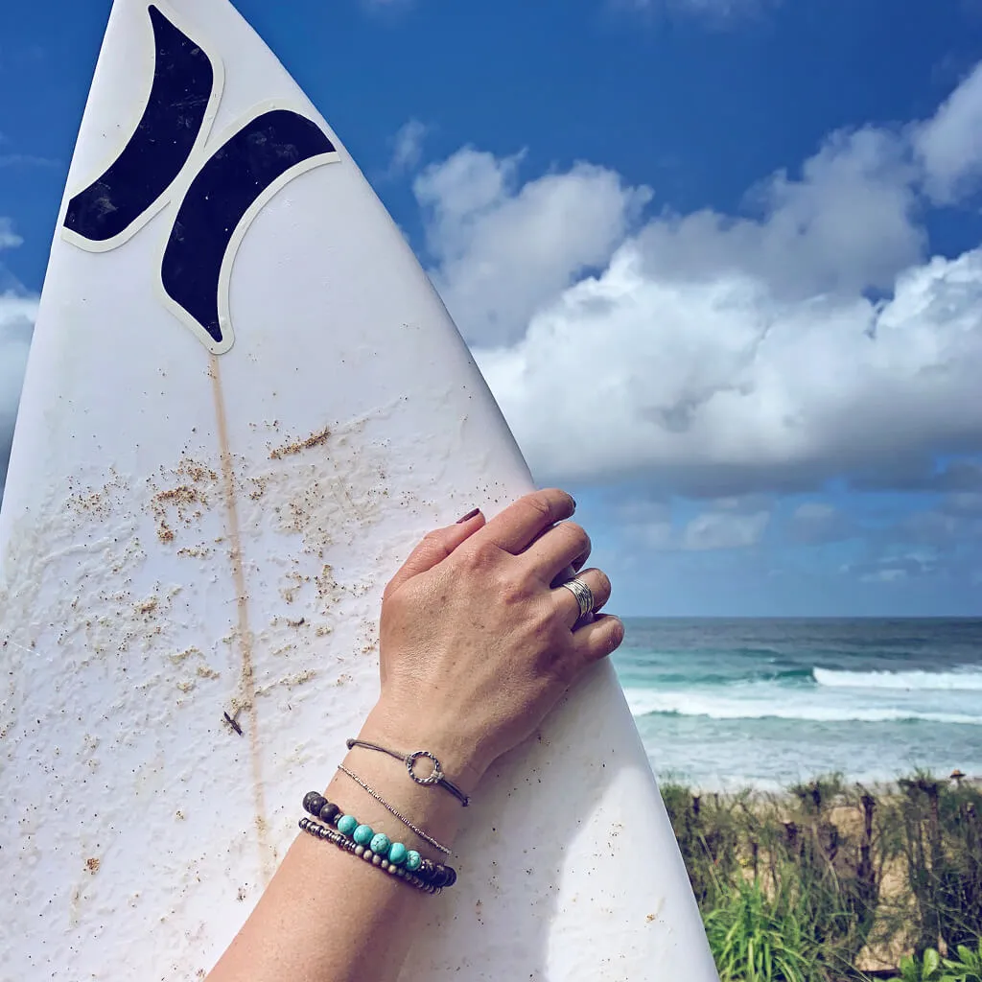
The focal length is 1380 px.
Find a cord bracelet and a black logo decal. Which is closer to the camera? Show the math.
Cord bracelet: pixel (411, 764), depth ~ 56.5 cm
Black logo decal: pixel (150, 141), depth ~ 75.9 cm
Comparison: 56.5 < 75.9
Answer: cord bracelet
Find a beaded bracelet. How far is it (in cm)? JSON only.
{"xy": [378, 843], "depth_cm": 54.6}
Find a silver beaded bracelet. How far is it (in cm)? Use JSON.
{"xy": [364, 854], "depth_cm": 54.5}
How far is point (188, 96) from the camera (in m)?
0.772
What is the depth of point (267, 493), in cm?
73.1
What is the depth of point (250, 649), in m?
0.707
